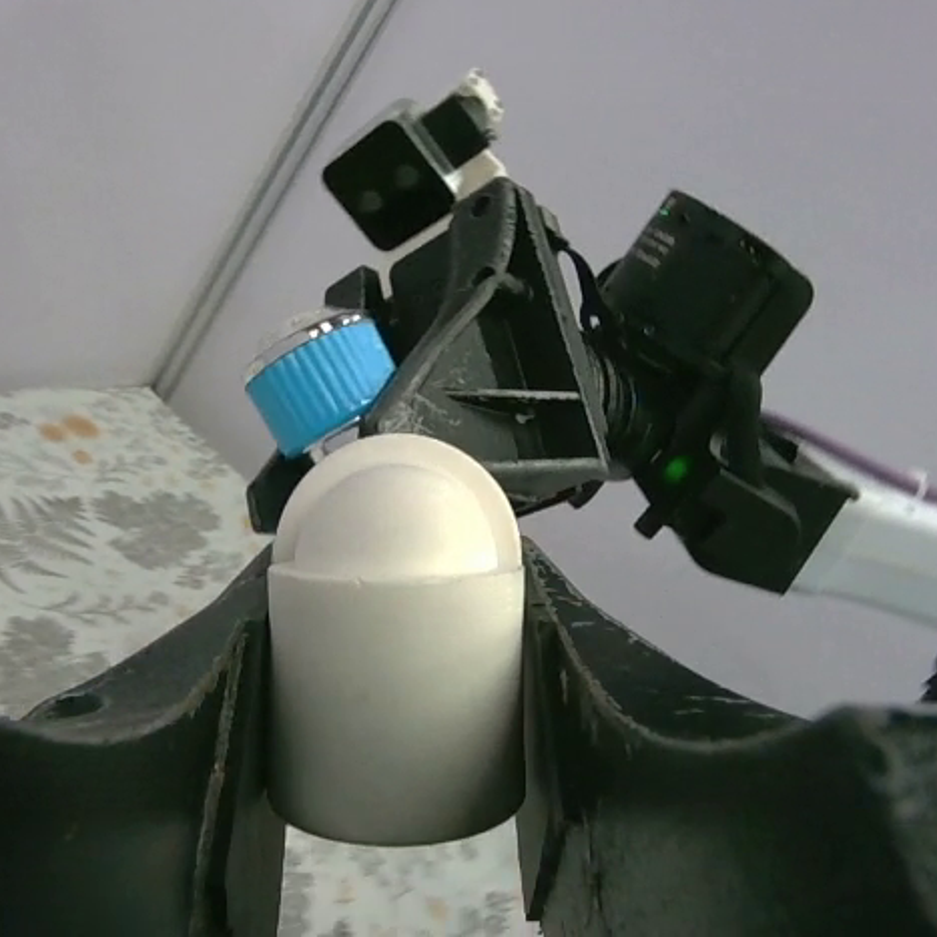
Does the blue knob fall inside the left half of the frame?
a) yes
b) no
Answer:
a
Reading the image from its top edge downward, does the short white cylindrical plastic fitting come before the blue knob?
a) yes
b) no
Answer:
b
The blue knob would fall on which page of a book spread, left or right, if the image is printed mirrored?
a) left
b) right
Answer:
b
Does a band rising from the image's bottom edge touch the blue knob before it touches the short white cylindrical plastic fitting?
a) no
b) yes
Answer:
a
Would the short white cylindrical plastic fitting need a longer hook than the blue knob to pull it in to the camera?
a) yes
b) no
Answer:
b
